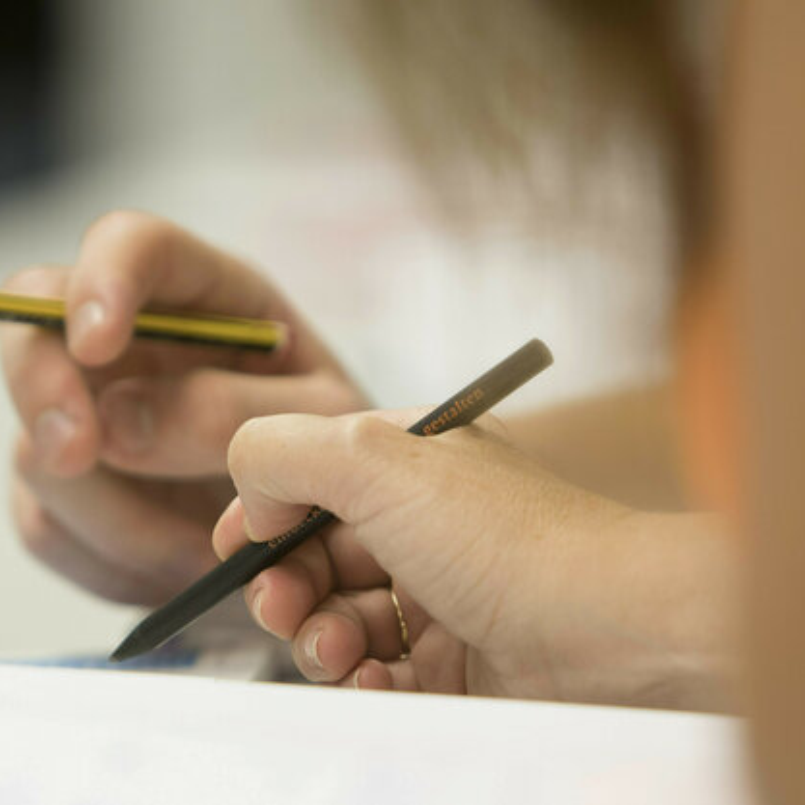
Work out how far the yellow pencil at (18, 305) is from the camera's viewpoint. Answer in mm.
Answer:
I'd say 453 mm.
What's the depth of the black pencil at (317, 516) in this frame in mm?
Answer:
About 371 mm.
Find the depth of point (533, 141). Answer in mm.
Answer:
It's about 390 mm away.
Can you tell how far point (155, 410) is from the camera in mm?
Answer:
The camera is 499 mm from point (155, 410).
How far into the scene is point (616, 518), counting from the camera in mm?
Answer:
345 mm or so.
Estimate how far from the lens point (670, 14) is. Answer in mm.
Answer:
I'd estimate 341 mm.
